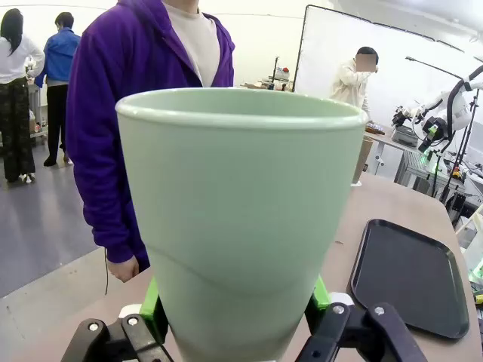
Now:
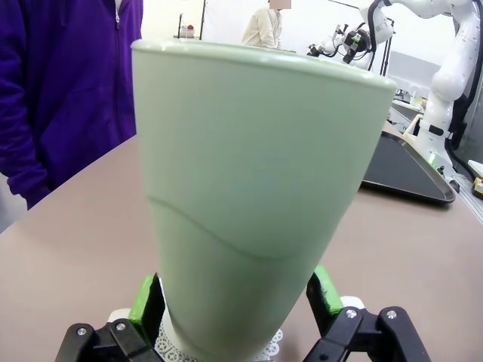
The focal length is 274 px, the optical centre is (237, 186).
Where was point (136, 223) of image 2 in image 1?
hidden
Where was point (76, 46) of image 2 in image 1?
hidden
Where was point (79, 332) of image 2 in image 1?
on the gripper
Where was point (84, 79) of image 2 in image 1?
hidden
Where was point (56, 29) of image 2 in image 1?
hidden
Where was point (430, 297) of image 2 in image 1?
out of view
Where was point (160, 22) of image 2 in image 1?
[256, 62]
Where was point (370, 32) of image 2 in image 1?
[448, 121]
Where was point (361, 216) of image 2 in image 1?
hidden
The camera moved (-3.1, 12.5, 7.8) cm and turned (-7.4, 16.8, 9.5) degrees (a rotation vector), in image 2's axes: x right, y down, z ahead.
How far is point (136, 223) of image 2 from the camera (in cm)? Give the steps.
Match in image 1: hidden, so can't triangulate
Depth by eye ≈ 23.6 cm
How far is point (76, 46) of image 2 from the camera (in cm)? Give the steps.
Match in image 1: hidden, so can't triangulate
Depth by eye ≈ 42.5 cm
